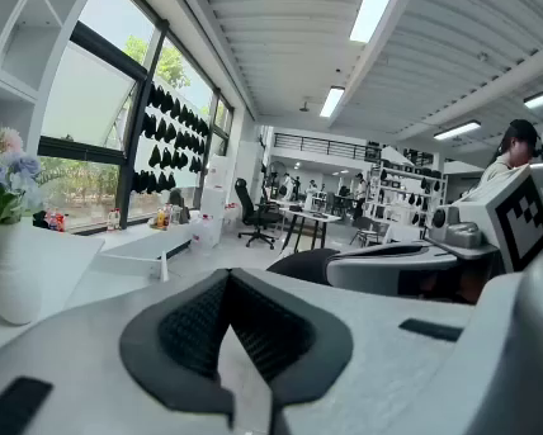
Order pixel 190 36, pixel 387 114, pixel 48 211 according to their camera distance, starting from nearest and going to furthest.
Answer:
pixel 48 211 → pixel 190 36 → pixel 387 114

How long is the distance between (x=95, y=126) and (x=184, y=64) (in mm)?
1504

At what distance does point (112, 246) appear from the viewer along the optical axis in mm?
1158

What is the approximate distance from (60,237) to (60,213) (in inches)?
34.64

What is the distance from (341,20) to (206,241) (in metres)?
3.001

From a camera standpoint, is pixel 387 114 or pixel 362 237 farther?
pixel 362 237

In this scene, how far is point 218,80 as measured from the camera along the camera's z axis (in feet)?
8.038

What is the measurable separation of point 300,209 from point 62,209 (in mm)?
2639

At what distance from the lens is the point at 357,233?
15.700 ft

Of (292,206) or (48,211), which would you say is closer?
(48,211)

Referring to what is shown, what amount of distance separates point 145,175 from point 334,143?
201.75 inches

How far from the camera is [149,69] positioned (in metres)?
1.177

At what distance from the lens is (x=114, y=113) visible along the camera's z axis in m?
1.108

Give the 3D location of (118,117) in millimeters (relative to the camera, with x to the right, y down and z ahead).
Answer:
(-1299, -833, 1160)

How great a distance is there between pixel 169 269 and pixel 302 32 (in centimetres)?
304.2

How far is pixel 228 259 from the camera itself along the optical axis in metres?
2.512

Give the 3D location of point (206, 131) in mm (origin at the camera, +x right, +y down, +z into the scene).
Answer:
(-1023, -1384, 2747)

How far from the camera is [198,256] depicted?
231.1 centimetres

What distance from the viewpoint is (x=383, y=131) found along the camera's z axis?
442.3cm

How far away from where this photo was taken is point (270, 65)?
235.1 centimetres

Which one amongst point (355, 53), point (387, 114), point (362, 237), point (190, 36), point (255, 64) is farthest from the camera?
point (362, 237)

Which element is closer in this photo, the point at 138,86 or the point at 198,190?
the point at 138,86

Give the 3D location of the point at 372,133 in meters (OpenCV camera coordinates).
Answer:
(2.675, -2.003, 4.543)
